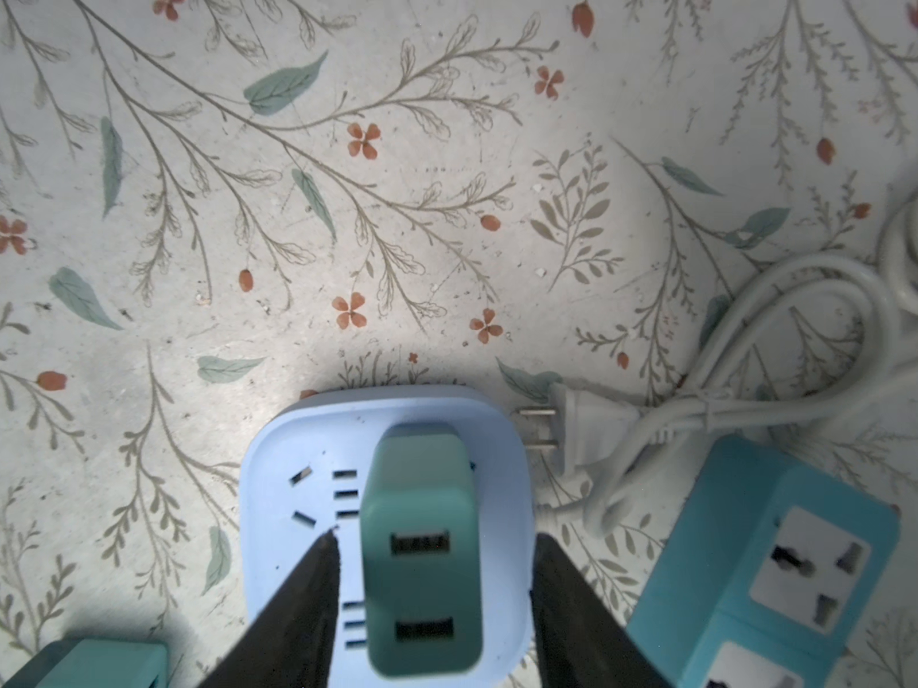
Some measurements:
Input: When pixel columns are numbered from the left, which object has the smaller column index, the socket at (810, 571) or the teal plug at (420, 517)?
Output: the teal plug
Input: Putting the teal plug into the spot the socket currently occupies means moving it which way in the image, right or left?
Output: right
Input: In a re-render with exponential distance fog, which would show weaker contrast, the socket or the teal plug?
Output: the socket
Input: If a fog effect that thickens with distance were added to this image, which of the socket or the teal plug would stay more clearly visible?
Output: the teal plug
